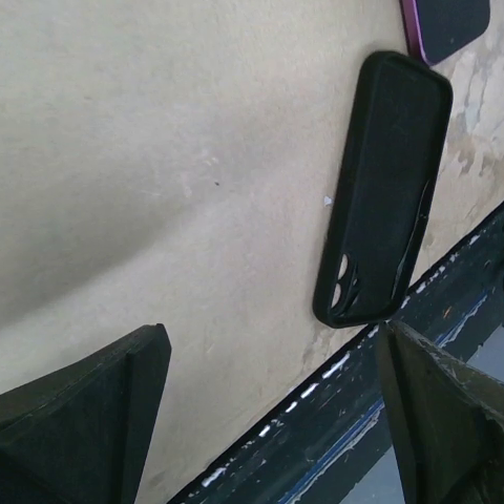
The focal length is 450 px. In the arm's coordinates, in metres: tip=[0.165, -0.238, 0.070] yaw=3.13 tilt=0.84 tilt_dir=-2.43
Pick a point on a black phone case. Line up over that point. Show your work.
Black phone case: pixel (403, 95)
Spot straight below the gripper: (182, 278)
Offset right in the picture ≈ 0.135 m
Offset up in the picture ≈ 0.079 m
Picture right, in the arm's axes = (cos(yaw), sin(yaw)) = (cos(3.13), sin(3.13)) = (-1.000, 0.012)
Picture up, in the arm's axes = (-sin(yaw), cos(yaw)) = (-0.012, -1.000)
Move = offset right × picture right + offset up × picture up = 0.135 × (-1.000, 0.012) + 0.079 × (-0.012, -1.000) = (-0.136, -0.077) m
Target = tip + move = (0.165, -0.238) + (-0.136, -0.077) = (0.029, -0.315) m
Distance to move = √((-0.136)² + (-0.077)²) = 0.156 m
Lined up before the move (within 0.02 m)? 0.156 ≥ 0.02, so no
